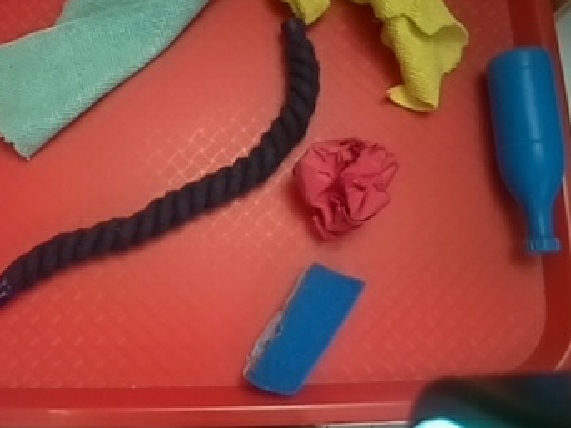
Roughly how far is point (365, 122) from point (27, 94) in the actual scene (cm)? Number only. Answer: 18.8
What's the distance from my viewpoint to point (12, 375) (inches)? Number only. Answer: 10.4
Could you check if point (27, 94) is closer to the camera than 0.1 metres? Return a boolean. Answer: false
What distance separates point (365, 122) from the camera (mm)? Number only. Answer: 320
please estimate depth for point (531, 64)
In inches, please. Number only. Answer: 12.0
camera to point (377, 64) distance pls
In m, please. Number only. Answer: 0.326
